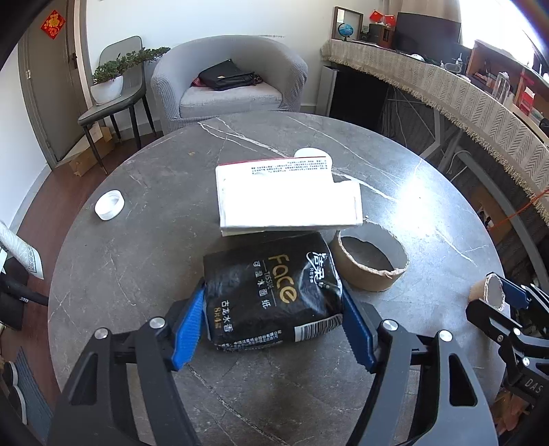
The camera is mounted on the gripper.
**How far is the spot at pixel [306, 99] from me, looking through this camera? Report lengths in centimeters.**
142.3 cm.

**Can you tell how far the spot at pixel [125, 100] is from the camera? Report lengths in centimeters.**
74.8 cm.

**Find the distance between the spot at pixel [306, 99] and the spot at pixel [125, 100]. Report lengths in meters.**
1.282 m.

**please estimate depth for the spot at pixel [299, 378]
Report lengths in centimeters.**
9.2 cm.

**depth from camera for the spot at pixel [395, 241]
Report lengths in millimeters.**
128 mm.

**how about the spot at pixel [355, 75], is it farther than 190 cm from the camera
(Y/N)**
N.

